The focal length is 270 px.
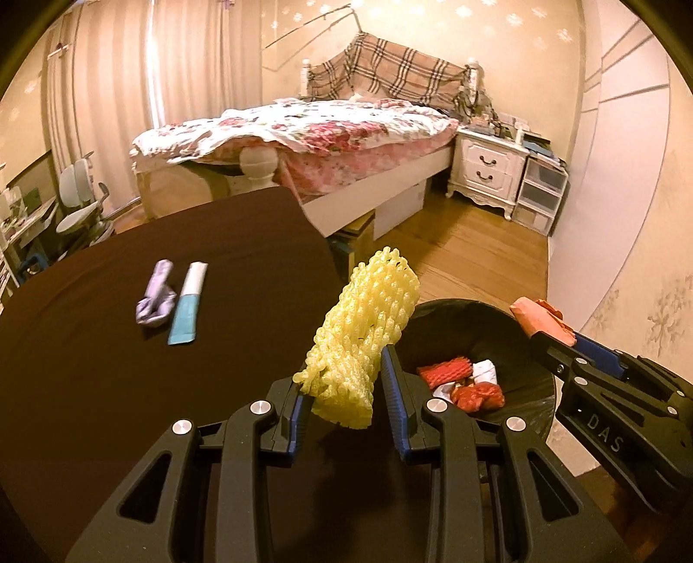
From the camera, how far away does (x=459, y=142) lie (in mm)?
1519

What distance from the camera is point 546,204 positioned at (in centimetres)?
140.5

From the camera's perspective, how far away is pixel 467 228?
4.931ft

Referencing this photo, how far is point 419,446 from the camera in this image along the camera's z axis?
64 mm

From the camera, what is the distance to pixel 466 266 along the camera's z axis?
48.05 inches

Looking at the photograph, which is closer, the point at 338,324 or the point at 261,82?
the point at 338,324

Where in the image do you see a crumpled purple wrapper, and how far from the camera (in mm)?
(156,299), 196 mm

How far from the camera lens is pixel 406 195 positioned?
136.8cm

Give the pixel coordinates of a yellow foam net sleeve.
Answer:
[364,329]

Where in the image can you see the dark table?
(108, 368)

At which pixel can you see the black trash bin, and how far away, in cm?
(533, 416), 25.8 cm

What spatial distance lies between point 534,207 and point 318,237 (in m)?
1.874

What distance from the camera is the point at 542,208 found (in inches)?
56.54

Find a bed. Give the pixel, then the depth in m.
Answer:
(312,143), 0.646 m

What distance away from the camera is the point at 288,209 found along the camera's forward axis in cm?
33.7

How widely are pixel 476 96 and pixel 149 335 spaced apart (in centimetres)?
234.6

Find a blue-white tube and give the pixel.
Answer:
[189,303]

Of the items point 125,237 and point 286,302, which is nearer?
point 286,302

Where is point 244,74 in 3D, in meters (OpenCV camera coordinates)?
(-1.184, -2.500, 2.111)

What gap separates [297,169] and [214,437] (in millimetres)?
691

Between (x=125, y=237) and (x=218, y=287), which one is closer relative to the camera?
(x=218, y=287)

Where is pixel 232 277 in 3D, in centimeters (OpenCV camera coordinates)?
(-11.0, -1.3, 23.6)

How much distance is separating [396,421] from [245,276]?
0.668ft
